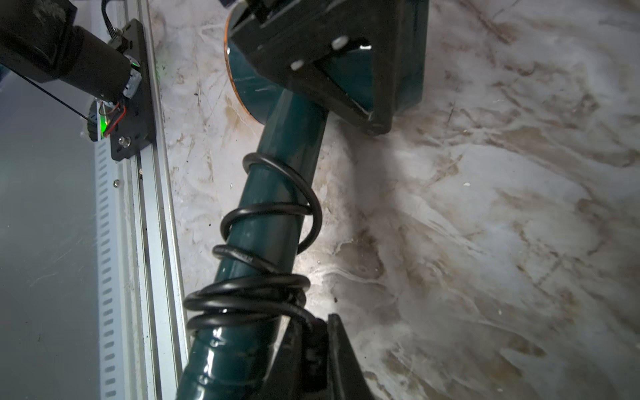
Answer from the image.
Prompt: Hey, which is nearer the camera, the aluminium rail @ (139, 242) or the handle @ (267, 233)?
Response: The handle is nearer the lens.

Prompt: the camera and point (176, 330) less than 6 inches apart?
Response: Nope

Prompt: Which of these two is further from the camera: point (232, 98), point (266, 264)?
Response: Point (232, 98) is farther.

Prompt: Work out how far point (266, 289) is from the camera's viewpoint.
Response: It's roughly 3.7 inches from the lens.

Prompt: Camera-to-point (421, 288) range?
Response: I'd estimate 6.0 inches.

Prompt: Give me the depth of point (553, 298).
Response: Point (553, 298) sits about 5.1 inches away.

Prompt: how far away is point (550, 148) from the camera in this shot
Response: 5.6 inches, roughly.

